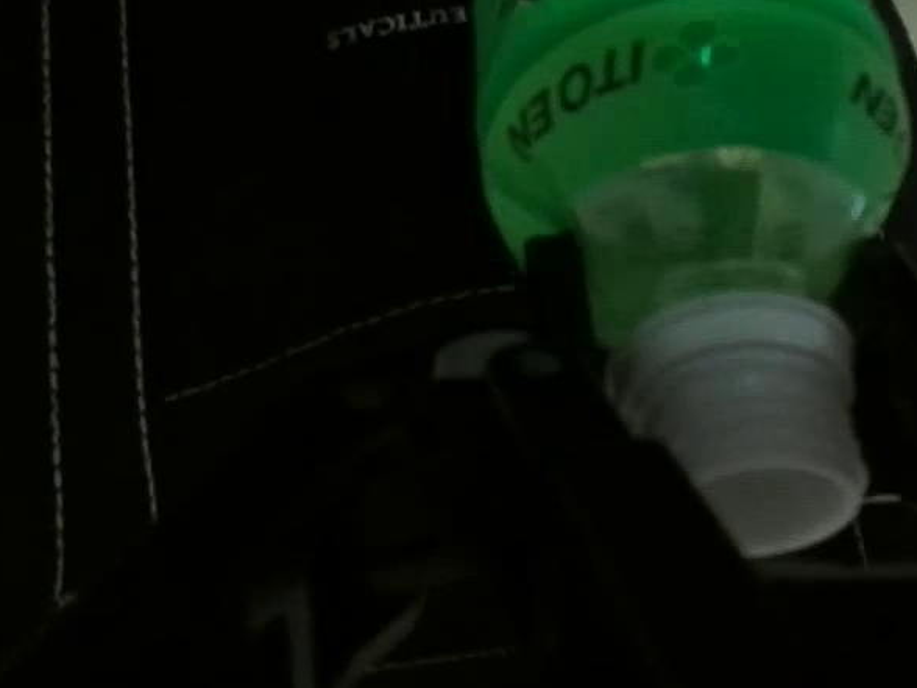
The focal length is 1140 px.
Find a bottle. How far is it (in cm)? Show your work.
Location: (694, 139)
Endpoints: (478, 94), (897, 80)
Apparent span = √((897 - 478)² + (94 - 80)²) = 419 px
Real span ≈ 6.2 cm
Distance = focal length × real span / apparent span = 1140 × 6.2 / 419 = 16.9 cm
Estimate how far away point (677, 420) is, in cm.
14.0
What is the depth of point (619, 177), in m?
0.160
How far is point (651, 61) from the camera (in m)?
0.160
